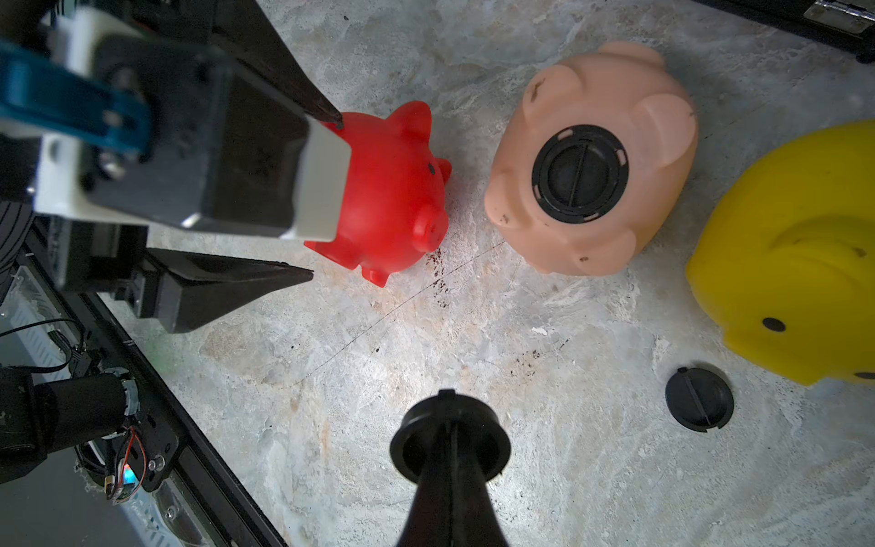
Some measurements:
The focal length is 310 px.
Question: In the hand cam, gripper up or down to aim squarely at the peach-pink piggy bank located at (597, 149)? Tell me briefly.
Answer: Looks like up.

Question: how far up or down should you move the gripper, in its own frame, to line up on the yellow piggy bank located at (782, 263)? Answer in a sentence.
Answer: Move the gripper 0.032 metres up.

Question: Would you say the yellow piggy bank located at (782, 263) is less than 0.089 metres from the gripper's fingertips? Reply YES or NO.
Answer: NO

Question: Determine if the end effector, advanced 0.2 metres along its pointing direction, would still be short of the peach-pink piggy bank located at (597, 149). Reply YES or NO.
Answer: NO

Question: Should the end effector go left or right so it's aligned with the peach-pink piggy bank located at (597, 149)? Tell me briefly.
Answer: Right!

